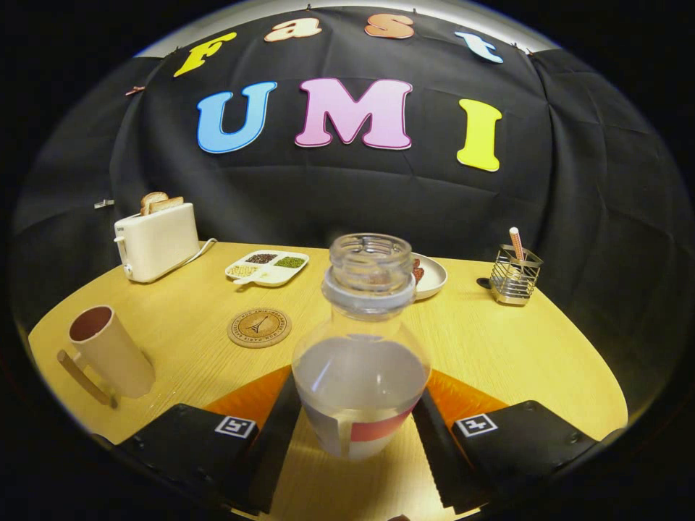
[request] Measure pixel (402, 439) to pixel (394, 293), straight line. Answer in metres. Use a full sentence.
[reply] The actual distance between pixel (402, 439) and pixel (394, 293) is close to 0.180 m.
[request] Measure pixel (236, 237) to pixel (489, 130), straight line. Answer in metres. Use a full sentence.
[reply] The actual distance between pixel (236, 237) and pixel (489, 130) is close to 0.961 m.
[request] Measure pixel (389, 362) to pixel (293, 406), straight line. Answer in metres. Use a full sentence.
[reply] The actual distance between pixel (389, 362) and pixel (293, 406) is close to 0.060 m.
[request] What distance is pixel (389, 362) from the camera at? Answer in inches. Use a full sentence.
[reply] The distance between the lens and pixel (389, 362) is 3.5 in.
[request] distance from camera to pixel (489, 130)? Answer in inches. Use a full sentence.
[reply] The distance between the lens and pixel (489, 130) is 22.1 in.
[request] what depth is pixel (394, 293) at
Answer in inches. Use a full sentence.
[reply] Pixel (394, 293) lies at roughly 3.1 in from the camera.
